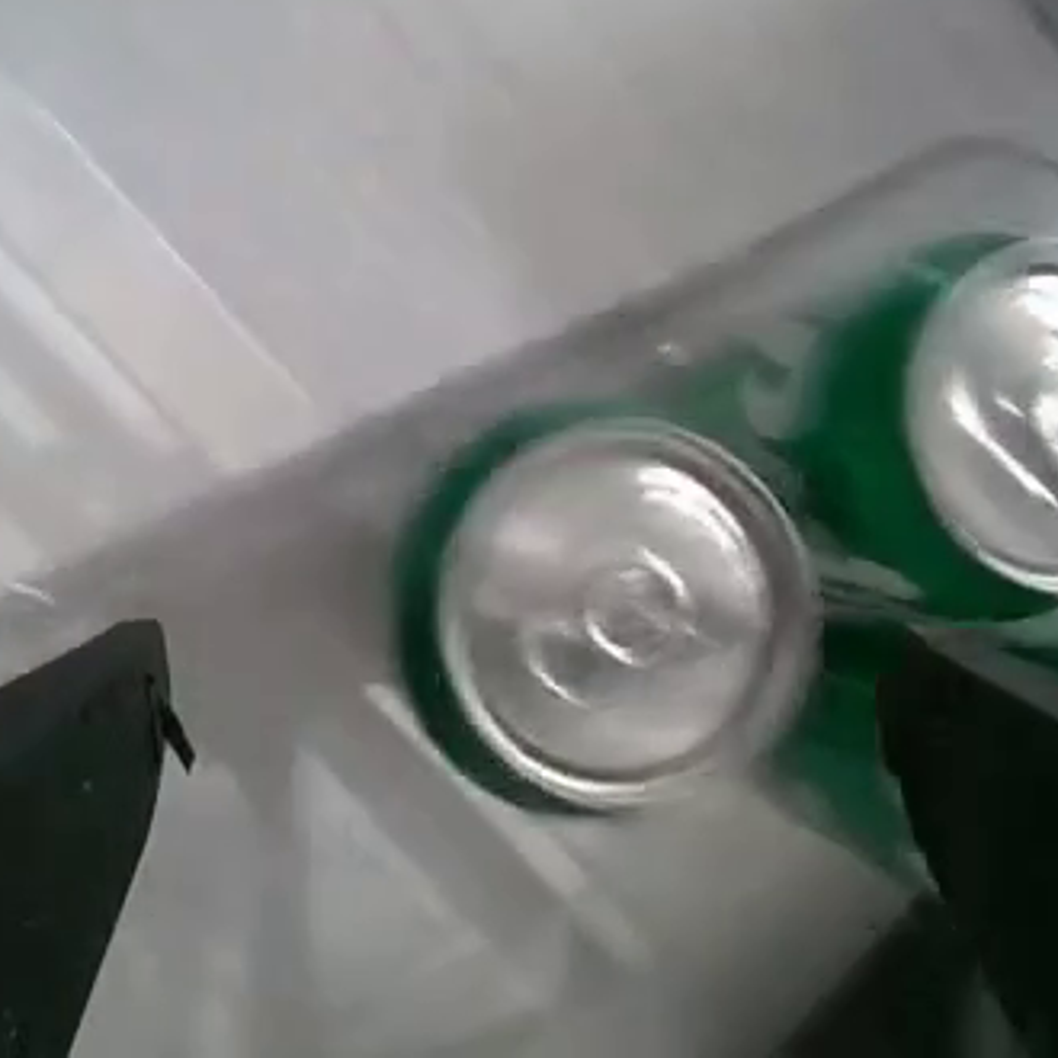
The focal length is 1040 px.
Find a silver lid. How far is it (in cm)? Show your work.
Location: (623, 597)
Endpoints: (453, 682), (794, 532)
Size in the image = sqrt((794 - 453)^2 + (682 - 532)^2) = 373 px
Physical size: about 5.6 cm
Depth = focal length * physical size / size in the image = 1040 * 5.6 / 373 = 15.6 cm
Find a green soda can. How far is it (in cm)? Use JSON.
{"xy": [995, 447], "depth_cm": 16.0}
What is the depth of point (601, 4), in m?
0.288
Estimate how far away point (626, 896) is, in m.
0.282
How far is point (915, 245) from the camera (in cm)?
30.1
